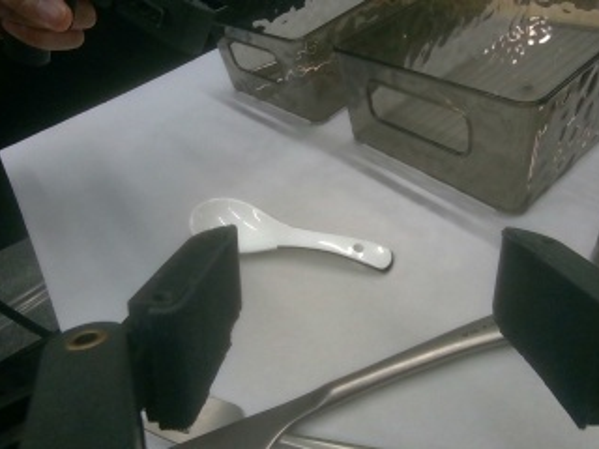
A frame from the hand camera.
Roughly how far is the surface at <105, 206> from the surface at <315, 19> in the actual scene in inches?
Roughly 12 inches.
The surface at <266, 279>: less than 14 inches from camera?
Yes
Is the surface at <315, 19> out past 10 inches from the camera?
Yes
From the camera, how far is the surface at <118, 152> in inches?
Its depth is about 16 inches.
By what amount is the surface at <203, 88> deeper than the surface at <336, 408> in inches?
11 inches more distance.
